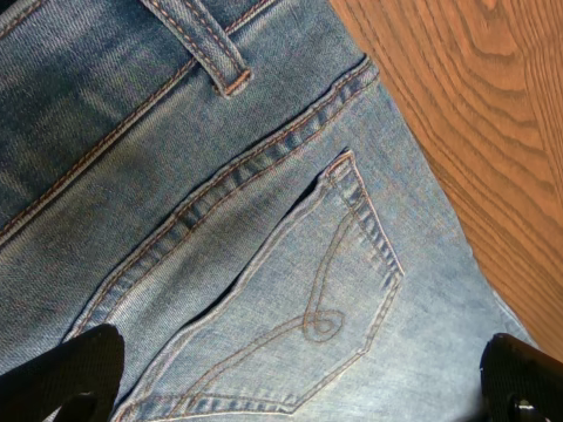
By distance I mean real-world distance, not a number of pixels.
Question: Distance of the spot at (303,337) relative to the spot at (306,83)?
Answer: 0.143 m

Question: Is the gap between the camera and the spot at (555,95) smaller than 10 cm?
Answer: nope

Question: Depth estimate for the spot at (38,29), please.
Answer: 0.118 m

